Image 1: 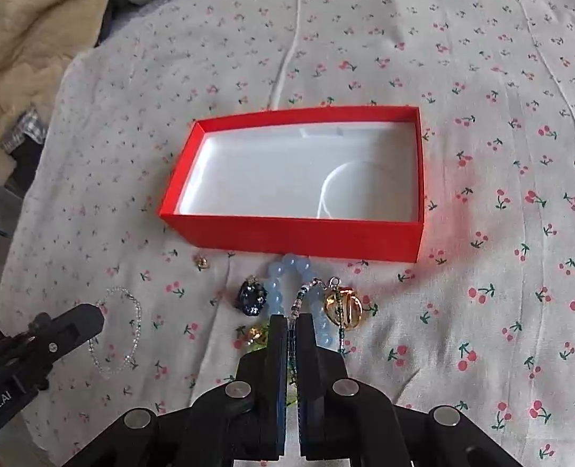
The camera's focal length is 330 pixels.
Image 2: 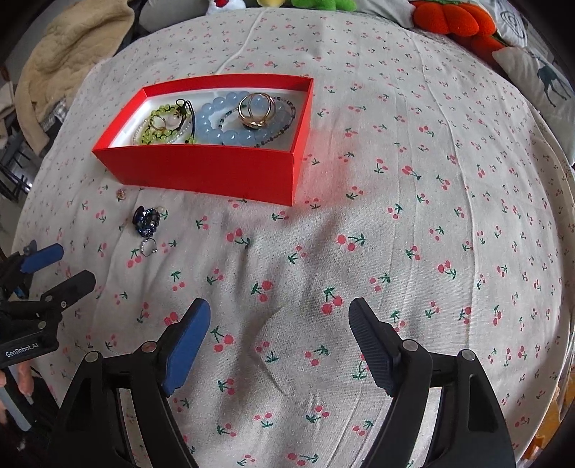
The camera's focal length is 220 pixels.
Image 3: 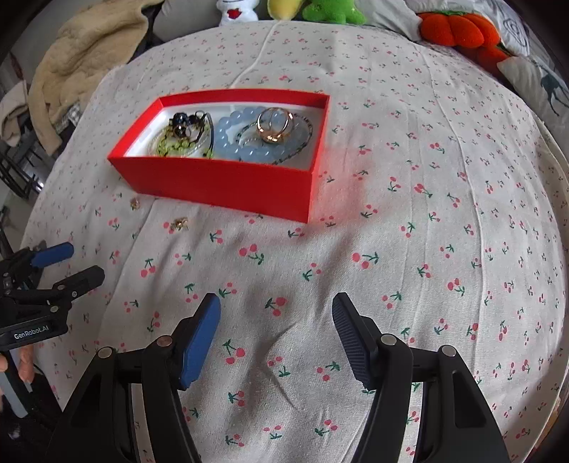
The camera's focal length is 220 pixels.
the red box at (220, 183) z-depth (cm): 14.3
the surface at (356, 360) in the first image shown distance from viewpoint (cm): 19.5
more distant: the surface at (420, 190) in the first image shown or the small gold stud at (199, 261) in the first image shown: small gold stud at (199, 261) in the first image shown
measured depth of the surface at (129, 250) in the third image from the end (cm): 29.4
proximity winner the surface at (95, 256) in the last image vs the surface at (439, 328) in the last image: surface at (439, 328) in the last image
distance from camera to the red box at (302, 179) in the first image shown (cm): 22.8
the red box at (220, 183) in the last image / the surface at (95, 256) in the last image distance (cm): 16.0
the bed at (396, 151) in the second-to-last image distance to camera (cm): 17.0
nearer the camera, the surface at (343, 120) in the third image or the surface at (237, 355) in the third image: surface at (237, 355) in the third image
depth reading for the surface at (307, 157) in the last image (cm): 13.9
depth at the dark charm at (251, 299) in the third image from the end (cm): 22.6
